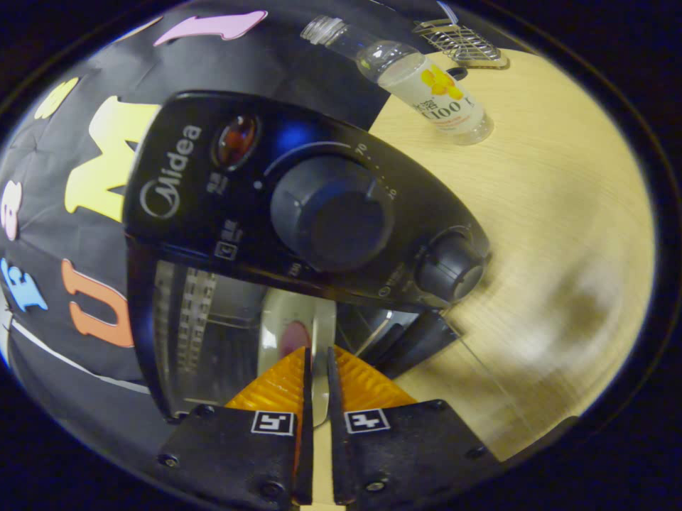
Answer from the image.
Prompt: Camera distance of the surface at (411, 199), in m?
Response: About 0.084m

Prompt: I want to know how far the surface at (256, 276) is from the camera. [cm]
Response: About 7.1cm

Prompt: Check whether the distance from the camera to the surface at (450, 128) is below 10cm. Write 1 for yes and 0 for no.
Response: 0

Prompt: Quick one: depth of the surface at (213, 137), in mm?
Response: About 45mm

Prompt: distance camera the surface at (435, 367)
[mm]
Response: About 157mm

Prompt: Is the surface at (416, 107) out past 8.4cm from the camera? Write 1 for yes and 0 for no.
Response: 1

